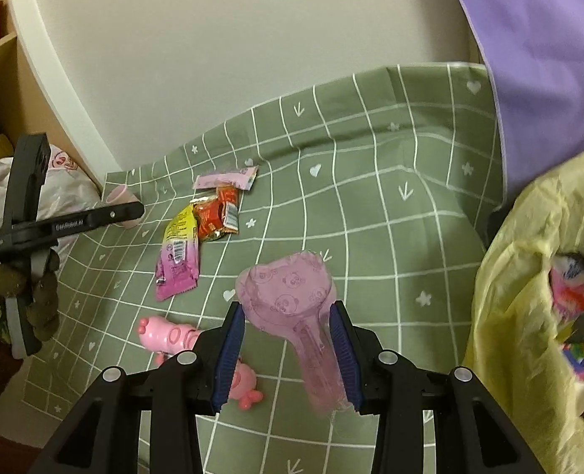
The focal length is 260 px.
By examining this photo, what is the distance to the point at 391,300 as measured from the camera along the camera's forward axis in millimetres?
206

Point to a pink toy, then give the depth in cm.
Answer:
[169,336], 20.5 cm

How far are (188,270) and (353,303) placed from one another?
18.4cm

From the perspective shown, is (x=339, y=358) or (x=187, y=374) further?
(x=339, y=358)

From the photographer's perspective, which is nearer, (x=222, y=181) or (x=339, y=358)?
(x=339, y=358)

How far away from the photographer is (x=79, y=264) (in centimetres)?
34.6

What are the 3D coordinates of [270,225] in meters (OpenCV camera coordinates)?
(-0.025, -0.014, 0.303)

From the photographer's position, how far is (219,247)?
30.4cm

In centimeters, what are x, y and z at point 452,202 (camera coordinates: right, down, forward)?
(15.3, -3.4, 21.1)

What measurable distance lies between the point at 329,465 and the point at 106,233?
0.488m

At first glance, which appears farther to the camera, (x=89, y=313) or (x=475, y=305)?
(x=89, y=313)

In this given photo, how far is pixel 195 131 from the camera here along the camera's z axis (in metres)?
0.357

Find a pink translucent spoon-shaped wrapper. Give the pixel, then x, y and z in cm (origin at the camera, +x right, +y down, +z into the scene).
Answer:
(291,294), at (0.0, 2.6, 11.5)

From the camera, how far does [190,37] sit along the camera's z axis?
0.785ft

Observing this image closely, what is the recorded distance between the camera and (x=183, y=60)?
0.267m

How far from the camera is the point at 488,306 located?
4.06 inches

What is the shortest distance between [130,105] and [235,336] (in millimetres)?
425

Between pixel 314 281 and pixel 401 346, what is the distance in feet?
0.363

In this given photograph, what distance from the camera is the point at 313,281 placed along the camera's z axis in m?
0.121

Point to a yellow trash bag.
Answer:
[538,277]
